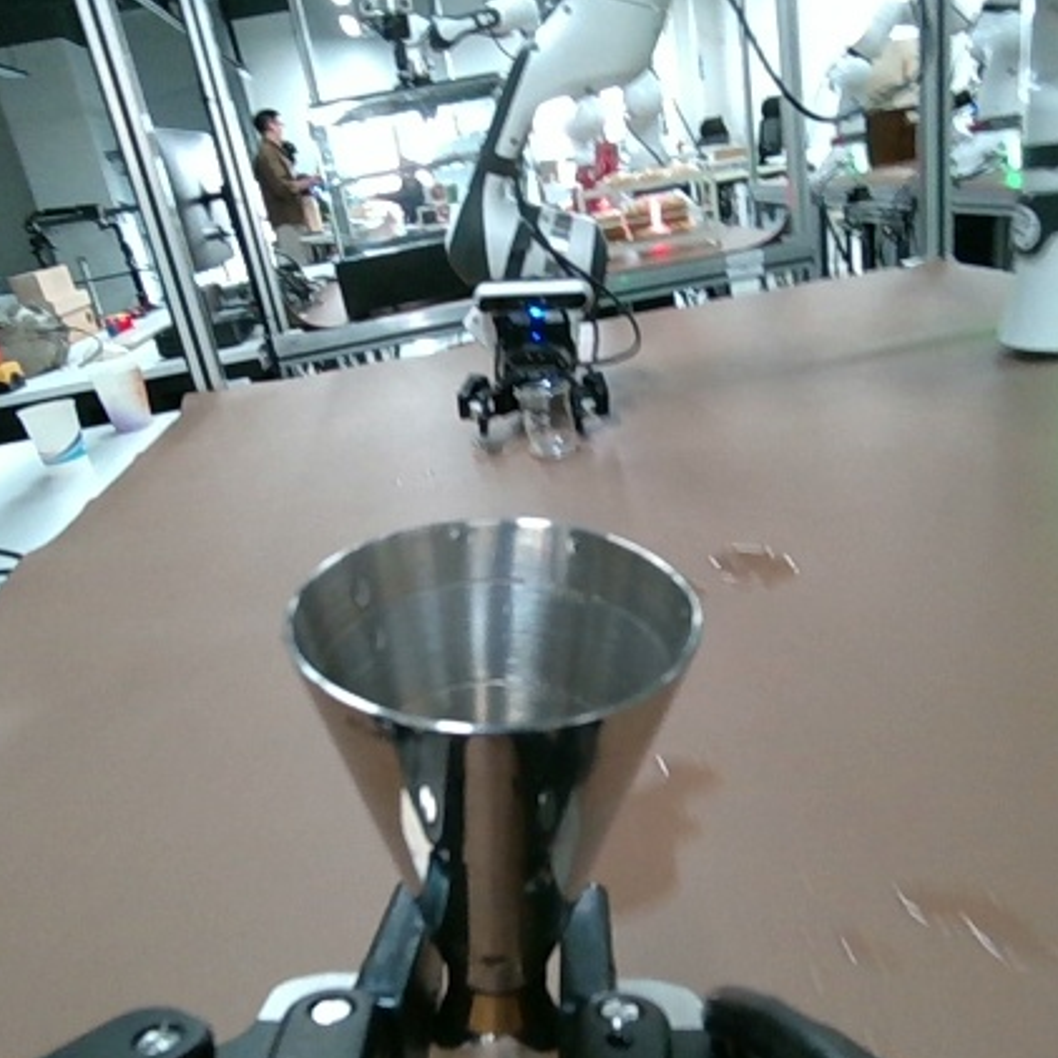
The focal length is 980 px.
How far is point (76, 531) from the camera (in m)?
0.932
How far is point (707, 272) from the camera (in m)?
2.131
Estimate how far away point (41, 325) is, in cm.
224.5
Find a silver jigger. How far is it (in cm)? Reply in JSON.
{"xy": [491, 667], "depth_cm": 13.6}
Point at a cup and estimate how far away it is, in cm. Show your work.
Pixel: (51, 423)
Endpoints: (45, 402), (60, 463)
Size in the image = √((60 - 45)² + (463 - 402)²) = 63 px
Physical size ≈ 7.7 cm
Depth = focal length × physical size / size in the image = 980 × 7.7 / 63 = 119.8 cm
